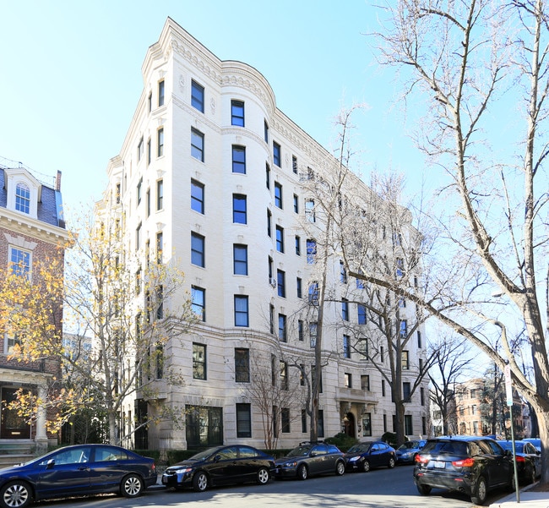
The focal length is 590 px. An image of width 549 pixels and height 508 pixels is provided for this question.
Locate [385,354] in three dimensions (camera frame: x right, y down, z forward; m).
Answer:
(9.36, 8.47, 49.50)

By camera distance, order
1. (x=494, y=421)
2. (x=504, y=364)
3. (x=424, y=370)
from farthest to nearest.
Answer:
1. (x=494, y=421)
2. (x=424, y=370)
3. (x=504, y=364)

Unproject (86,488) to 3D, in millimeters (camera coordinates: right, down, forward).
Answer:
(-4758, 5923, 14875)

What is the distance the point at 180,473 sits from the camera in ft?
56.4

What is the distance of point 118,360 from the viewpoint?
74.1 ft

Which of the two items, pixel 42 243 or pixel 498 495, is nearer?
pixel 498 495

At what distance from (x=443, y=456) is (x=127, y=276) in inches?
551

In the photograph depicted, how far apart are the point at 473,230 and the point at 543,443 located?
630cm

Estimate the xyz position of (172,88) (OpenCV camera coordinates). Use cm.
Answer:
(-542, -882, 3130)

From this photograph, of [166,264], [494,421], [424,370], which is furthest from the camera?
[494,421]

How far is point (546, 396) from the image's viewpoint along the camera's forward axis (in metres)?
16.2

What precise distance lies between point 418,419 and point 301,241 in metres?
22.8

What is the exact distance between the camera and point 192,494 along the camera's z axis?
16703 millimetres

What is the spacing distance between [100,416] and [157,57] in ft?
64.7

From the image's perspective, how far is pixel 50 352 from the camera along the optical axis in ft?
70.5

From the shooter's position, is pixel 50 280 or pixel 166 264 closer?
pixel 50 280

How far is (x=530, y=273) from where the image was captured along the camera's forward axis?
1672 cm

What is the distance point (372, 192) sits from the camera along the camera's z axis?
90.0ft

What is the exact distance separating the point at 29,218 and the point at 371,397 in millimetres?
28277

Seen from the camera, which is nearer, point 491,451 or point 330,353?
point 491,451

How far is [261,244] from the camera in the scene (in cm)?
3375

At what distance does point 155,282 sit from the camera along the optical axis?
85.0ft

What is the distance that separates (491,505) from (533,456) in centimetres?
803
